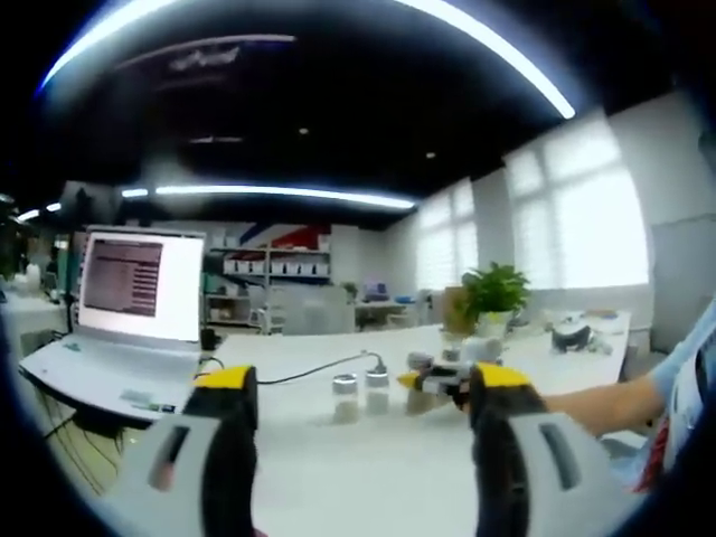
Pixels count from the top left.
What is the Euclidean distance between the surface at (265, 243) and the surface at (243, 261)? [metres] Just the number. 0.672
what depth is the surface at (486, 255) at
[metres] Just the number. 2.906
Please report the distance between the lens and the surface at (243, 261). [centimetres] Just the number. 473.0
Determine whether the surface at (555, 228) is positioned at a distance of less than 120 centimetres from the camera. no
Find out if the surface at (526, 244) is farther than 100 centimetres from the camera yes
